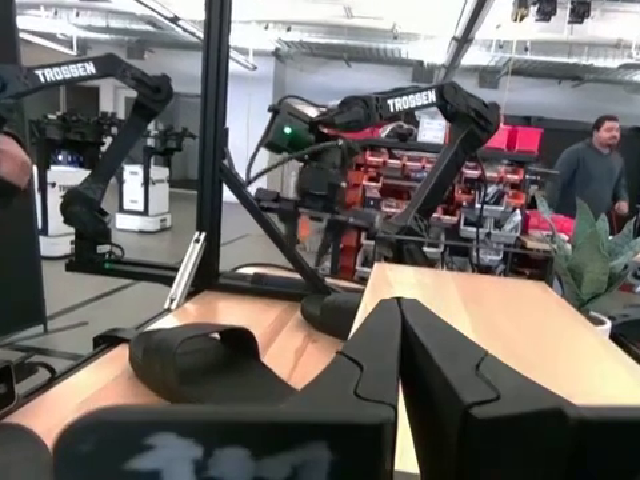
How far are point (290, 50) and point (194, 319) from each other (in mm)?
4294

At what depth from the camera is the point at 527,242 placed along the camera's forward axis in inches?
78.15

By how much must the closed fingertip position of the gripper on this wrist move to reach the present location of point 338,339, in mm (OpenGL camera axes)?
(8, -125, -519)

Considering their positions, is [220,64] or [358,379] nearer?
[358,379]

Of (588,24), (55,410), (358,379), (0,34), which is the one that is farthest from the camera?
(588,24)

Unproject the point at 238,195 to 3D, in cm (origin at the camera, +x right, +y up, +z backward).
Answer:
(-14.0, 7.7, -76.1)

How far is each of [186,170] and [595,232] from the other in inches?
173.59

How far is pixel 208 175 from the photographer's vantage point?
2.468ft

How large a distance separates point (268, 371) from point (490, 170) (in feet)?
5.993

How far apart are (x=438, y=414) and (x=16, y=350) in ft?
8.875

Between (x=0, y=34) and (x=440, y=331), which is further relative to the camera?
(x=0, y=34)

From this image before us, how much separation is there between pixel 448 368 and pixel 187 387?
41.5cm

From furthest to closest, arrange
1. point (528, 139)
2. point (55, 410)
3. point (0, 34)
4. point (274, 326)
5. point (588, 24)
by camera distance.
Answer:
point (588, 24), point (0, 34), point (528, 139), point (274, 326), point (55, 410)

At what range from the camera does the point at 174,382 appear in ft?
1.433

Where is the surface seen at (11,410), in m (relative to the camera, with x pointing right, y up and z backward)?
(-0.284, -0.157, -0.419)

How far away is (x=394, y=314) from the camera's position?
92mm

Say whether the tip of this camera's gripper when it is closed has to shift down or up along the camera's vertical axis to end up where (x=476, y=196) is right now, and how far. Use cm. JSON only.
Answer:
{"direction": "up", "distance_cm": 22.7}

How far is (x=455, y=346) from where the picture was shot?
74mm

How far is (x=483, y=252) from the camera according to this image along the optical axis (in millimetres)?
2072

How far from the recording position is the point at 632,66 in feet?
11.297

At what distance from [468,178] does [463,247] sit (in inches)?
13.44

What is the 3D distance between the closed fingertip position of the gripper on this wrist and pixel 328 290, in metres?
0.650

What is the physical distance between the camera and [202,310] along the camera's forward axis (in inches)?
27.65

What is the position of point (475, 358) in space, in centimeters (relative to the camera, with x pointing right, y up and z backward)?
(2.6, -2.0, -6.9)

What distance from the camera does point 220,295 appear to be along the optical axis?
0.776m

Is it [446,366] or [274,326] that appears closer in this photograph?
[446,366]

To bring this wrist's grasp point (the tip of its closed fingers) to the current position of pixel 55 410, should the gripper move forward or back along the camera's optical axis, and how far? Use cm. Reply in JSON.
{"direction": "forward", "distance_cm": 32.5}
